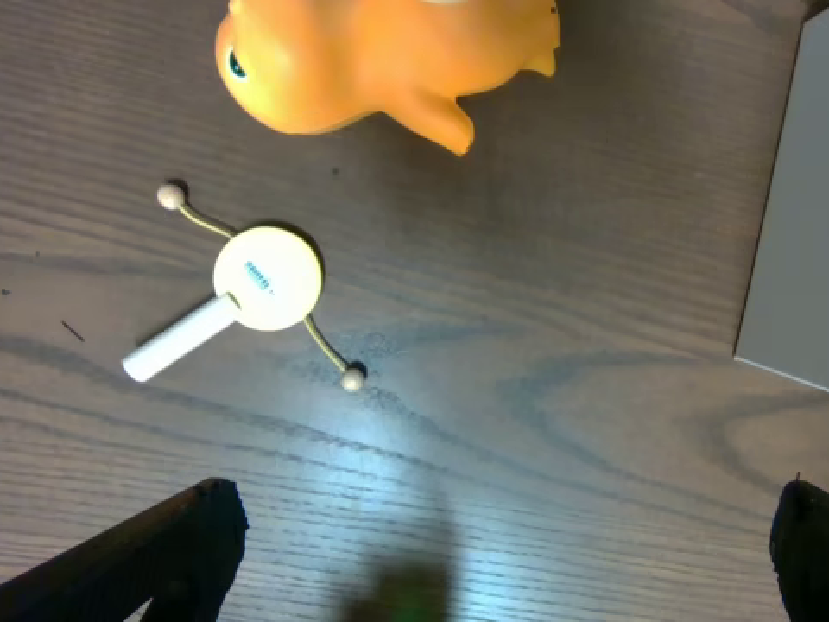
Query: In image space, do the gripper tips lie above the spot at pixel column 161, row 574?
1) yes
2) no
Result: 1)
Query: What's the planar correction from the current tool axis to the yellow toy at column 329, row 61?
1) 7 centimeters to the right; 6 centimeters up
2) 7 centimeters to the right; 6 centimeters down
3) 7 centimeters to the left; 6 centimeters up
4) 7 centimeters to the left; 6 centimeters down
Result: 3)
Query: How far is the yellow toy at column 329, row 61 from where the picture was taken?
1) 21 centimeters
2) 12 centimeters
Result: 1)
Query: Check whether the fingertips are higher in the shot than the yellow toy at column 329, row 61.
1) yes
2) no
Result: 2)
